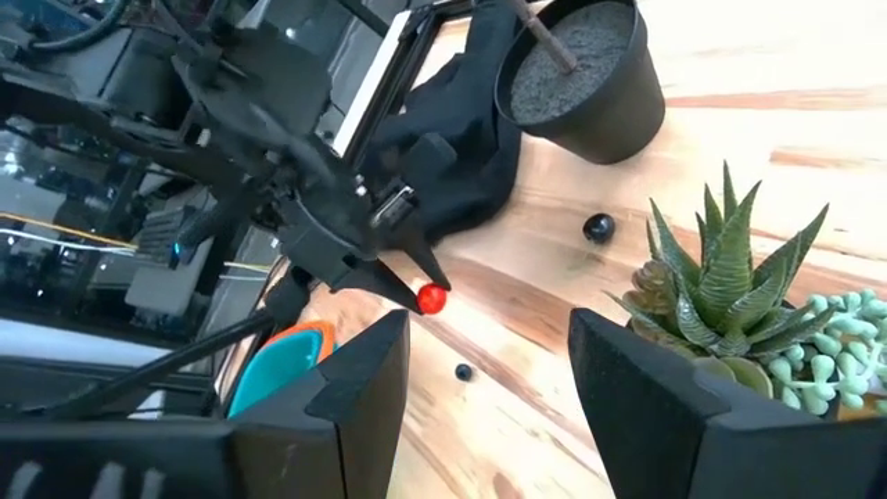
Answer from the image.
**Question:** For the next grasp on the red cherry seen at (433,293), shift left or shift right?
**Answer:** left

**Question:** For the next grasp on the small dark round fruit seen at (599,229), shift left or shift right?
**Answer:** right

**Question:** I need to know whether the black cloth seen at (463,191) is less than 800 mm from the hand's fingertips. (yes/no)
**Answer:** yes

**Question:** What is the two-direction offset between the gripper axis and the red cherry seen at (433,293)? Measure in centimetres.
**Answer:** left: 2.7 cm / down: 10.8 cm

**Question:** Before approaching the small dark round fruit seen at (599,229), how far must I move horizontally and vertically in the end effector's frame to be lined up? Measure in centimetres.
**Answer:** right: 10.4 cm / down: 5.2 cm

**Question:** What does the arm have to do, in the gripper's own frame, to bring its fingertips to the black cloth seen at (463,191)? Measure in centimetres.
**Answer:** right: 0.1 cm / down: 5.4 cm / forward: 37.0 cm

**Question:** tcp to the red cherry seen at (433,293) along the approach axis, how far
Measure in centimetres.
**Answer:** approximately 24.0 cm

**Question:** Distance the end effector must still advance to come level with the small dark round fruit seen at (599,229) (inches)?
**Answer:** approximately 9.4 in

